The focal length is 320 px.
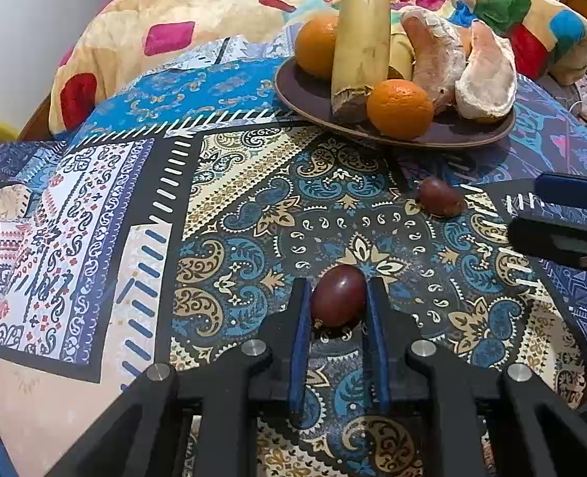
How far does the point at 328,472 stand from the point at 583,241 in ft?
0.413

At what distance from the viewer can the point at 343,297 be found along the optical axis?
0.114 meters

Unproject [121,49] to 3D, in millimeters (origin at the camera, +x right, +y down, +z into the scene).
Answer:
(-343, -338, 453)

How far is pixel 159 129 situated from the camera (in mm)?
217

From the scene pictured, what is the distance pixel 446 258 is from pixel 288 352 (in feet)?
0.312

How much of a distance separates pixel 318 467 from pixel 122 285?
115 millimetres

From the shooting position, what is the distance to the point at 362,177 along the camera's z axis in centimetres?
17.4

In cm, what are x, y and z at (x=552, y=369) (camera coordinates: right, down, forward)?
(10.5, 6.0, 9.1)

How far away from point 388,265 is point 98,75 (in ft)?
2.004

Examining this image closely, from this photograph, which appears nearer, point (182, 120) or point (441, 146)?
point (441, 146)

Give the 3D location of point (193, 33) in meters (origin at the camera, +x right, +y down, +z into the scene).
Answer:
(-0.184, -0.337, 0.434)

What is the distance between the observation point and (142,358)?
0.114 m

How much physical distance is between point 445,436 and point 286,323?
0.058m

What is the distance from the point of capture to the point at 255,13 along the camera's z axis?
0.459 metres

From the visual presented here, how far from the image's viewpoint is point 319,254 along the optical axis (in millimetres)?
144

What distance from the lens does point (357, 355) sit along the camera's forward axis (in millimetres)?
112

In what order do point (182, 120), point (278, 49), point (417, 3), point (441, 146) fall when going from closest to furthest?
1. point (441, 146)
2. point (182, 120)
3. point (278, 49)
4. point (417, 3)

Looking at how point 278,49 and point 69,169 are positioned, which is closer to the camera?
point 69,169

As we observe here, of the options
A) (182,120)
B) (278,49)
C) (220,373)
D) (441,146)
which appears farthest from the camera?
(278,49)

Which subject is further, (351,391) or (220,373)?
(351,391)

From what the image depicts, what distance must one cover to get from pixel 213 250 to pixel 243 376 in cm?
8.6

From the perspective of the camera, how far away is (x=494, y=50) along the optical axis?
0.592 feet

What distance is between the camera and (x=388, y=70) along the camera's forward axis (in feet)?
0.558
